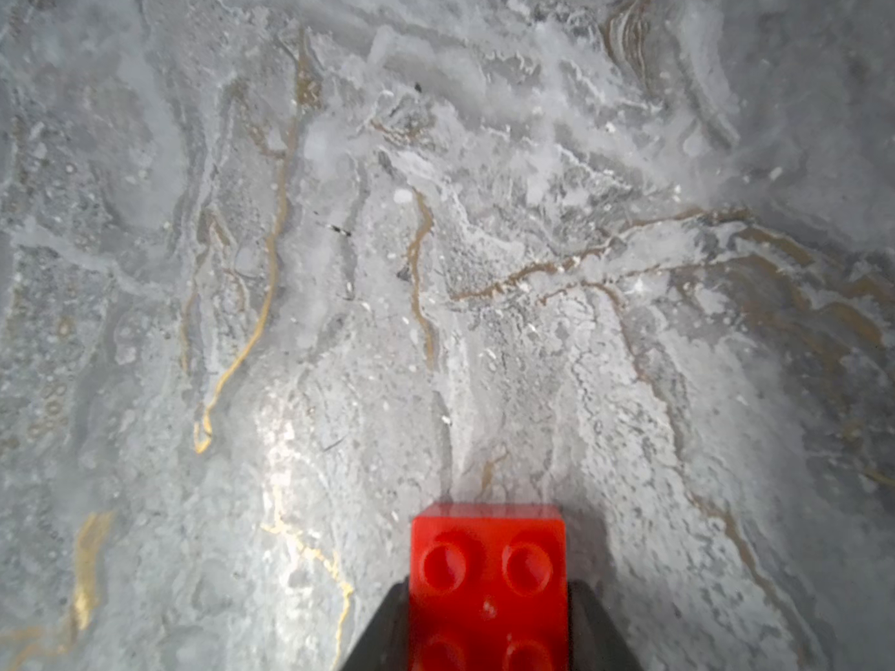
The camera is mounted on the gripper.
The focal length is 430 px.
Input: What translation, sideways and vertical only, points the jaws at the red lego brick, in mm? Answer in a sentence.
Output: You'd go 2 millimeters to the left and 13 millimeters up.
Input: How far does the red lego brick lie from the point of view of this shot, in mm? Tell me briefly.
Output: Roughly 86 millimeters from the viewpoint.
